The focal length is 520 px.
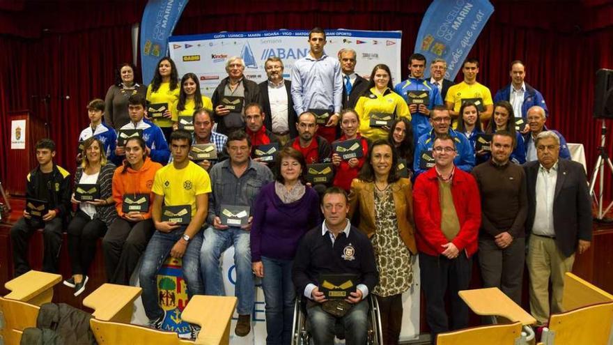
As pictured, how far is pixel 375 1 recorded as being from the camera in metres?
7.76

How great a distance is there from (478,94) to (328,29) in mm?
2671

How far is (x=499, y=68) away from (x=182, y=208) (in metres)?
6.08

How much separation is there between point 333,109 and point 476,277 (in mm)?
2186

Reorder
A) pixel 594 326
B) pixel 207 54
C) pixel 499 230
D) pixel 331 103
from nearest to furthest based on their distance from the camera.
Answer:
pixel 594 326 → pixel 499 230 → pixel 331 103 → pixel 207 54

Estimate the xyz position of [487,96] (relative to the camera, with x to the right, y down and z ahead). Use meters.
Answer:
(1.97, -0.82, 5.70)

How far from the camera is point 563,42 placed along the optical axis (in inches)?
320

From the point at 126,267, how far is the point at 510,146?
305cm

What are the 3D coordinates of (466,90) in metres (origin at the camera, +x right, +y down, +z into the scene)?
(1.73, -0.88, 5.67)

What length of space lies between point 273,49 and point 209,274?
4205 millimetres

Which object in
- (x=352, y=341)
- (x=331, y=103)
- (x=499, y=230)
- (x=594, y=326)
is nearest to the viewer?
(x=594, y=326)

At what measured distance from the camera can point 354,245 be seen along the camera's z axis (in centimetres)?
338

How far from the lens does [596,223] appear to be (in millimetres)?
5191

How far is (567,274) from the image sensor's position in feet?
10.5

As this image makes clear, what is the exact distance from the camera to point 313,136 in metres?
4.54

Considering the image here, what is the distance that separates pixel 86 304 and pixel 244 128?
95.8 inches

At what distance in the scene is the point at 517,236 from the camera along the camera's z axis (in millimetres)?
3938

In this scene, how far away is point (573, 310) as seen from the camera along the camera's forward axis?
2.59 meters

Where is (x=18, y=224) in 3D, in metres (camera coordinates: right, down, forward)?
(-2.53, 0.46, 4.61)

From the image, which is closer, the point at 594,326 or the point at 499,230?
the point at 594,326

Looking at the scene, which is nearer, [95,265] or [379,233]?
[379,233]

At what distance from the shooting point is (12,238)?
457cm

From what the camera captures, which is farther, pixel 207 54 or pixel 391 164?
pixel 207 54
